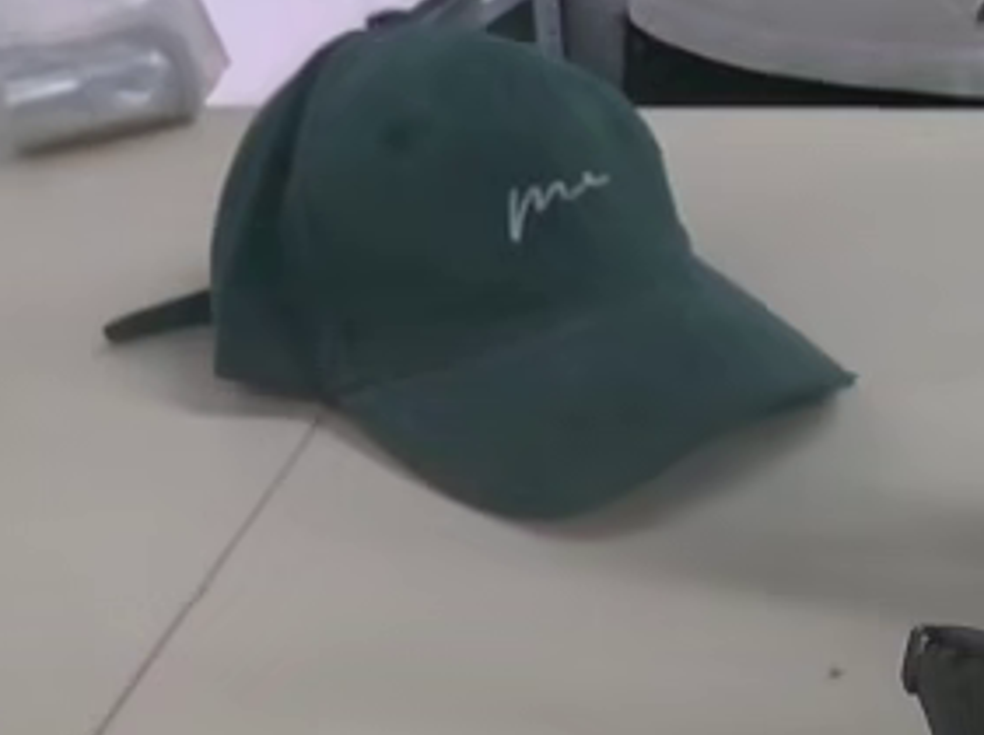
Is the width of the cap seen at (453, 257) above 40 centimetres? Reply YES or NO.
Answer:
NO
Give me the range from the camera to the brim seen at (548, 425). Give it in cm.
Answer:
Somewhere near 45.1 centimetres.
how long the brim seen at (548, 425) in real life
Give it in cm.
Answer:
Approximately 13.9 centimetres.
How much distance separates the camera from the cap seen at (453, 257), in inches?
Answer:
That's 18.8 inches.
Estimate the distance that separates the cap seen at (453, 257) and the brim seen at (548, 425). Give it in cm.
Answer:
About 7.2 centimetres apart.
